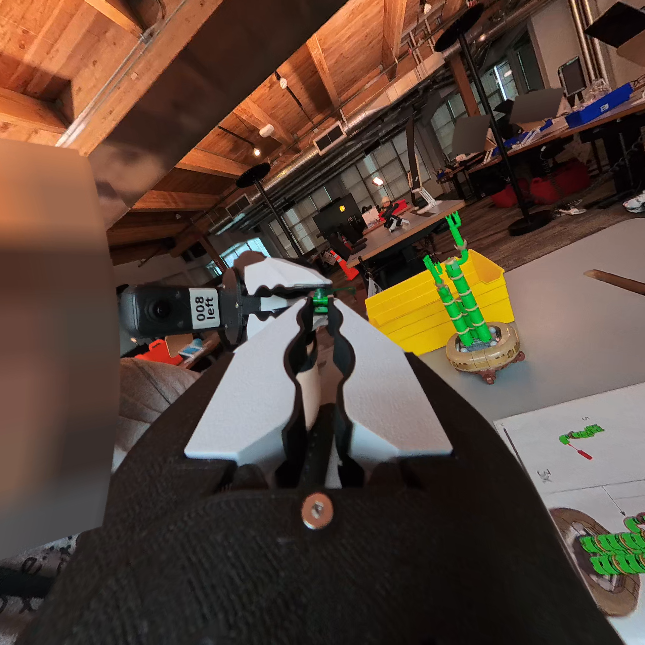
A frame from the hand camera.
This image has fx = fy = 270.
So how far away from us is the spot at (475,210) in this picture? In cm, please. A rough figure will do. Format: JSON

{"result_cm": 478}

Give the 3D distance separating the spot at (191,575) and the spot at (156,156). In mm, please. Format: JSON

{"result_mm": 3604}

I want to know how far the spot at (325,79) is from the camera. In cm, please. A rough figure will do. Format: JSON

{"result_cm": 431}

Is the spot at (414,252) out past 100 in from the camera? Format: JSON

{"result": false}

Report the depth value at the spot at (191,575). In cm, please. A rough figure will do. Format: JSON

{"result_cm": 4}

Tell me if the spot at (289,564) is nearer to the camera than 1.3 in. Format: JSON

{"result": false}

